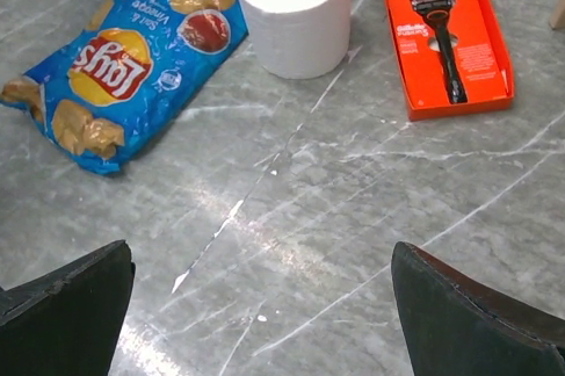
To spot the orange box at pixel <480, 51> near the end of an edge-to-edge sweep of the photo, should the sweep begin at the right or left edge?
left
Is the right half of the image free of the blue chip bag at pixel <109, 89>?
yes
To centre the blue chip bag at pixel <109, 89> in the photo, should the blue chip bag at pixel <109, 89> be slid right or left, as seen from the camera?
right
